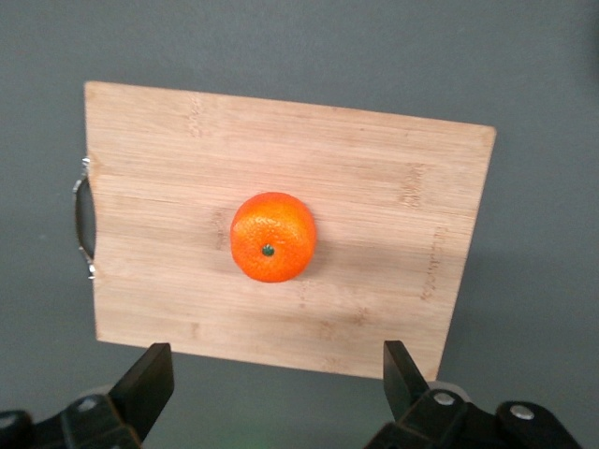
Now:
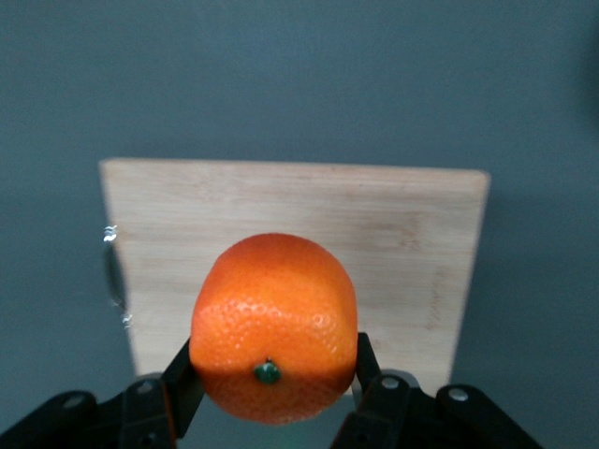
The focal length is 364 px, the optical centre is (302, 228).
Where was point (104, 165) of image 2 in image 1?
[89, 86]
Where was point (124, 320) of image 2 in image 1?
[90, 268]
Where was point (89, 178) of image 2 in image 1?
[69, 103]
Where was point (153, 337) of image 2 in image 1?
[119, 290]
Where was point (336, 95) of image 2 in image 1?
[343, 34]
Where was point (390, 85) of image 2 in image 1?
[400, 28]
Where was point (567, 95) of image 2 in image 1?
[578, 53]
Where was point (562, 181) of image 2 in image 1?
[569, 145]
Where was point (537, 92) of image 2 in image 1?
[548, 47]
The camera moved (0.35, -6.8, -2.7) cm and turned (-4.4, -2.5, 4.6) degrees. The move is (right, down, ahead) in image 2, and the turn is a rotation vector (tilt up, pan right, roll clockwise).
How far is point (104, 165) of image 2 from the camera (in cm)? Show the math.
Same point in image 1: (89, 86)
Lens distortion: small
Corrected for the turn = (89, 86) rotated by (4.4, 2.5, -4.6) degrees = (92, 74)
Disparity in y = 74 − 165 = -91 px
Pixels from centre = 74 − 228 = -154 px
Depth = (focal length × move down − pixels from centre × move ahead) / disparity = (364 × (-6.8) − (-154) × (-2.7)) / (-91) = (-2475.2 − 415.8) / (-91) = -2891 / (-91) = 31.8 cm
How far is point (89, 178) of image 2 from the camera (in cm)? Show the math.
Same point in image 1: (69, 103)
Lens distortion: small
Corrected for the turn = (69, 103) rotated by (4.4, 2.5, -4.6) degrees = (75, 94)
Disparity in y = 94 − 178 = -84 px
Pixels from centre = 94 − 228 = -134 px
Depth = (focal length × move down − pixels from centre × move ahead) / disparity = (364 × (-6.8) − (-134) × (-2.7)) / (-84) = (-2475.2 − 361.8) / (-84) = -2837 / (-84) = 33.8 cm
